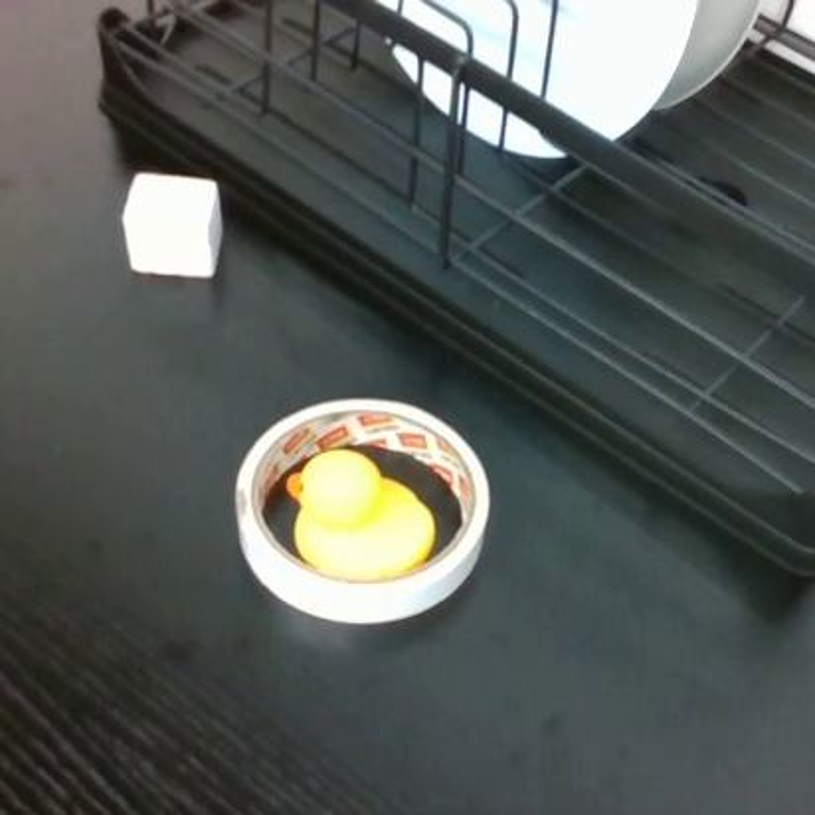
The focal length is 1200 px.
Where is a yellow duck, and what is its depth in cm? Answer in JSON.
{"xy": [364, 529], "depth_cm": 43.3}
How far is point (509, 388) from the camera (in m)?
0.522
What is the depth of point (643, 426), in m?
0.496
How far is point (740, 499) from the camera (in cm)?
48.1
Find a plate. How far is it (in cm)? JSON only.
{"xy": [614, 58], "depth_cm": 57.5}
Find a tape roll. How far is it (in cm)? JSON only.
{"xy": [394, 426], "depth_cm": 48.4}
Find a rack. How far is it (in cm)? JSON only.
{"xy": [756, 291], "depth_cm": 57.3}
